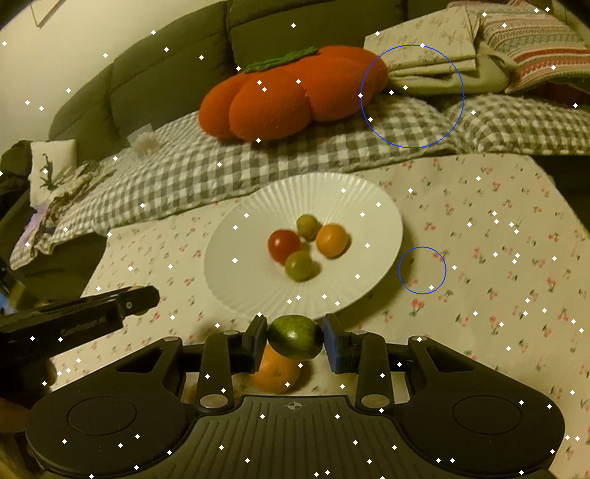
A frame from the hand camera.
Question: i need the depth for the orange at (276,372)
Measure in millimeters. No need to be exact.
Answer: approx. 196 mm

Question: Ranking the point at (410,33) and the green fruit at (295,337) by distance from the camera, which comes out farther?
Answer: the point at (410,33)

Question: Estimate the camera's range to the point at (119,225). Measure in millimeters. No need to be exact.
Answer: approx. 492 mm

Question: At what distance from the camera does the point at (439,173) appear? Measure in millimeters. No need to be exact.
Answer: approx. 324 mm

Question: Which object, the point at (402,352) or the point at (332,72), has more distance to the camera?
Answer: the point at (332,72)

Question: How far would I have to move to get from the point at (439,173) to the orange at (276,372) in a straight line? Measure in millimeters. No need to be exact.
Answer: approx. 315 mm

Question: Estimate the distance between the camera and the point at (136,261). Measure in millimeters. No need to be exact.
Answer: approx. 409 mm

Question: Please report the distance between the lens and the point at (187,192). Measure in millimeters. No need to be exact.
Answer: approx. 441 mm

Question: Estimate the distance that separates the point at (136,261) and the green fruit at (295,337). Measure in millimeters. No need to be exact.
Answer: approx. 393 mm

